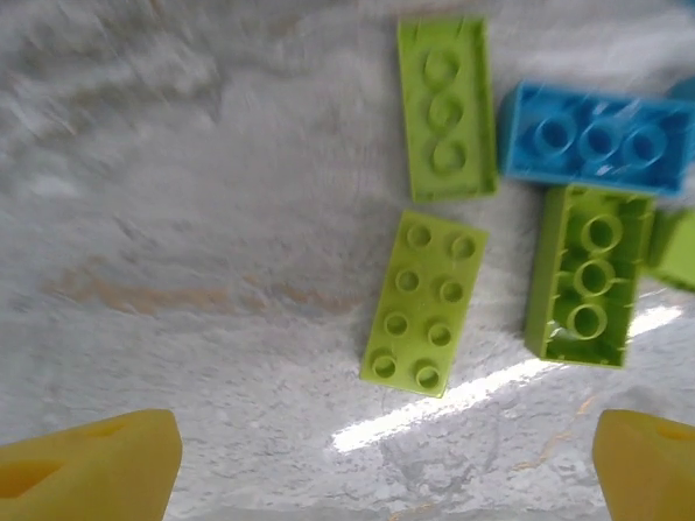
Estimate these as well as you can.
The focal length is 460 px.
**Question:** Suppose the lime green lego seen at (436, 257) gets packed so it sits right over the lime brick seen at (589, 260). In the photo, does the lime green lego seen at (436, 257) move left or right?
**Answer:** right

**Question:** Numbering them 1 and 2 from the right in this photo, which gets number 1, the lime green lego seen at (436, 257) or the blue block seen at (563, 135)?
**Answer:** the blue block

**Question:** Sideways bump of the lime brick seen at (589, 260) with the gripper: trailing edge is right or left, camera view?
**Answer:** left

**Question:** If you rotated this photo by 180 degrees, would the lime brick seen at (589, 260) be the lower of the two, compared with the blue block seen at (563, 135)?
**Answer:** no

